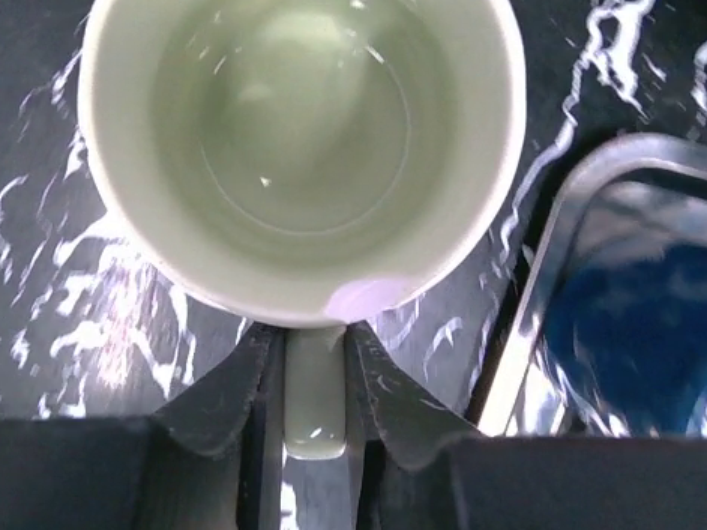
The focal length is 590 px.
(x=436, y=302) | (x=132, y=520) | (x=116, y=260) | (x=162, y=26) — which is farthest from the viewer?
(x=436, y=302)

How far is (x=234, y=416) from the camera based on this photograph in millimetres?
80

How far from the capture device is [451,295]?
23.9 cm

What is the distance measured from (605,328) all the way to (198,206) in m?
0.154

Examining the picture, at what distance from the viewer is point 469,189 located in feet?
0.401

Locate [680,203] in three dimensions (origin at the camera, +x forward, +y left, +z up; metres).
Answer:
(0.239, -0.131, 0.025)

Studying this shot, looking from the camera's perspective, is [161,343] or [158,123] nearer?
[158,123]

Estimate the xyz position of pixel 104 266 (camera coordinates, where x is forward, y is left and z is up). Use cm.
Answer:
(21.8, 9.5, -0.1)

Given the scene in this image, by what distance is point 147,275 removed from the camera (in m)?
0.221

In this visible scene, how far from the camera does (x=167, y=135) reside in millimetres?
126

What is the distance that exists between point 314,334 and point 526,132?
0.448 ft

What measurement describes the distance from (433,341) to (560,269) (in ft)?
0.191

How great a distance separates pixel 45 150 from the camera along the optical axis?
0.204m

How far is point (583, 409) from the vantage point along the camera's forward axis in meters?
0.232

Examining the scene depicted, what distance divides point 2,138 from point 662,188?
25.1cm

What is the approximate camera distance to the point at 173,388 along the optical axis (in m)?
0.235

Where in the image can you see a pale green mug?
(296, 93)

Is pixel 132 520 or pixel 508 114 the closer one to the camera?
pixel 132 520
